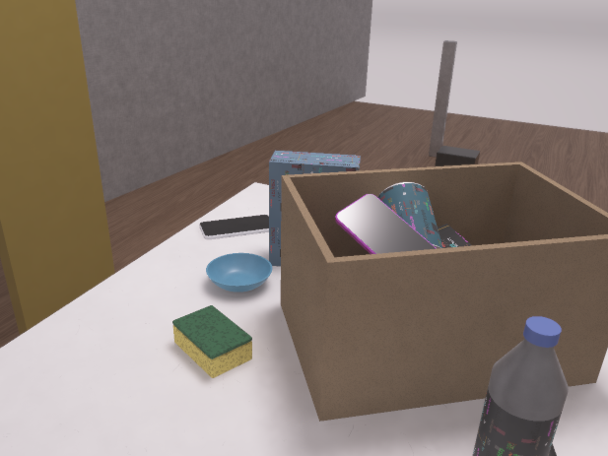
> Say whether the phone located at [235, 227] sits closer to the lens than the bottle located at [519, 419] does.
no
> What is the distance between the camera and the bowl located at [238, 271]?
approximately 0.988 meters
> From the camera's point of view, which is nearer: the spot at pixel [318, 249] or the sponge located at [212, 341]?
the spot at pixel [318, 249]
